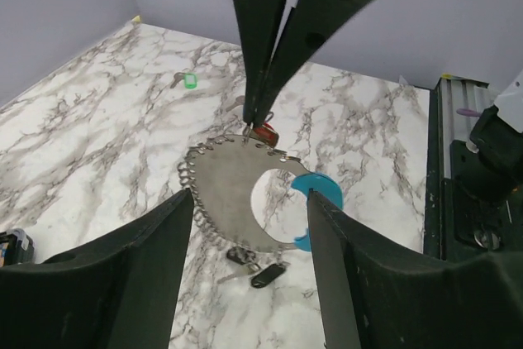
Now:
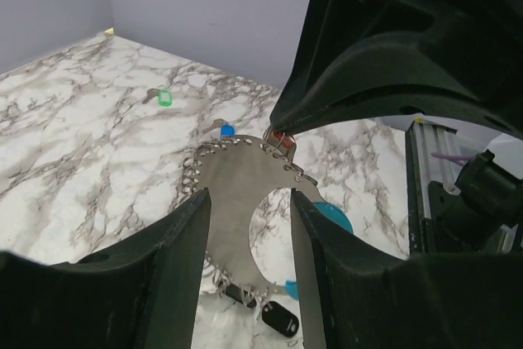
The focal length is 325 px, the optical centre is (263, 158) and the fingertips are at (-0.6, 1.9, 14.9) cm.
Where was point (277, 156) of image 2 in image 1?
[260, 146]
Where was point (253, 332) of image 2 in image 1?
[273, 288]
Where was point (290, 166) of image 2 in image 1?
[273, 152]
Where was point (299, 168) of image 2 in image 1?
[282, 151]
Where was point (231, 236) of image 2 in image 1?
[235, 214]
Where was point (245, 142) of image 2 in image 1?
[228, 141]
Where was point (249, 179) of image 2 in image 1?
[239, 168]
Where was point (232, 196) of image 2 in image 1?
[228, 184]
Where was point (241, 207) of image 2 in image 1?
[238, 190]
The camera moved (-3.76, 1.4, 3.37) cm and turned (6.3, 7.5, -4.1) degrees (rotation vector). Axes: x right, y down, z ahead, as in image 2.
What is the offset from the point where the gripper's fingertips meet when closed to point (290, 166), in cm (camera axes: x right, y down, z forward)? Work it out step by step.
Match in image 1: (273, 152)
Lens distortion: small
With the camera's turn undone = (273, 152) rotated by (-6.3, -7.5, 4.1) degrees = (229, 187)
Parallax in x = 229 − 290 = -61 px
Pixels from centre = 229 − 263 = -34 px
Depth = (focal length × move right − pixels from centre × move ahead) ÷ parallax = (325 × (-3.76) − (-34) × 3.37) ÷ (-61) = (-1222 − (-114.58)) ÷ (-61) = -1107.42 ÷ (-61) = 18.2 cm
Right of the camera = (x − centre x) × depth ÷ focal length = (290 − 263) × 18.2 ÷ 325 = 1.5 cm
Down from the camera = (y − centre y) × depth ÷ focal length = (166 − 158) × 18.2 ÷ 325 = 0.4 cm
From the fingertips = (right, down, depth) − fingertips = (1.5, 0.4, 18.2) − (-0.6, 1.9, 14.9) = (2.1, -1.5, 3.3) cm
Is that point where the fingertips would close? no
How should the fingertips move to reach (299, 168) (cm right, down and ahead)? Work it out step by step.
Match in image 1: (282, 151)
Lens distortion: small
With the camera's turn undone = (282, 151) rotated by (-6.3, -7.5, 4.1) degrees = (239, 187)
Parallax in x = 239 − 299 = -60 px
Pixels from centre = 239 − 263 = -24 px
Depth = (focal length × move right − pixels from centre × move ahead) ÷ parallax = (325 × (-3.76) − (-24) × 3.37) ÷ (-60) = (-1222 − (-80.88)) ÷ (-60) = -1141.12 ÷ (-60) = 19.0 cm
Right of the camera = (x − centre x) × depth ÷ focal length = (299 − 263) × 19.0 ÷ 325 = 2.1 cm
Down from the camera = (y − centre y) × depth ÷ focal length = (168 − 158) × 19.0 ÷ 325 = 0.6 cm
From the fingertips = (right, down, depth) − fingertips = (2.1, 0.6, 19.0) − (-0.6, 1.9, 14.9) = (2.7, -1.3, 4.1) cm
Is that point where the fingertips would close? no
